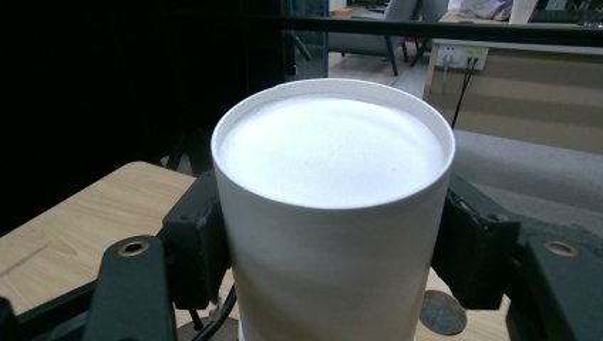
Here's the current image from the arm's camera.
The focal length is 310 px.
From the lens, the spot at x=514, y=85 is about 1138 millimeters away.
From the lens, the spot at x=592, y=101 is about 1061 millimeters away.
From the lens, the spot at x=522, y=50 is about 1074 millimeters away.
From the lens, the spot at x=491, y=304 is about 73 millimeters away.
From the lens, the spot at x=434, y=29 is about 831 millimeters away.
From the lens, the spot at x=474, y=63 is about 1152 millimeters away.
